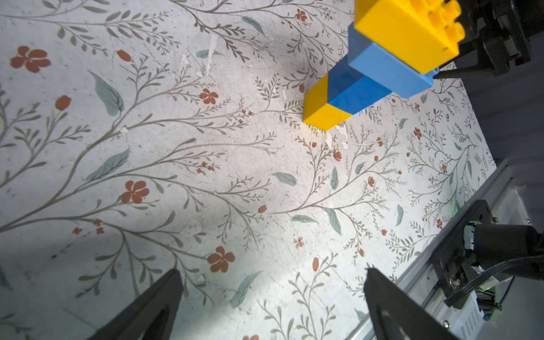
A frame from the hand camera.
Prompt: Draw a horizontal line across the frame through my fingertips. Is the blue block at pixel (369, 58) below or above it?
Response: above

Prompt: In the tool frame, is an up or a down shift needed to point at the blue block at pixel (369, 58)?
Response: up

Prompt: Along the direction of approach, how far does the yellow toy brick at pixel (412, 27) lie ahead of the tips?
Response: 59 millimetres

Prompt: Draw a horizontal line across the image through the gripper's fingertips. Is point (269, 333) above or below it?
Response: below

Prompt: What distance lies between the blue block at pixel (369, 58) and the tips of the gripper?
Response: 135 millimetres

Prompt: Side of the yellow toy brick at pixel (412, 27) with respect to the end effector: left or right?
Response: right

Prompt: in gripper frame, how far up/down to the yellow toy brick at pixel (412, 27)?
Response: 105 millimetres up

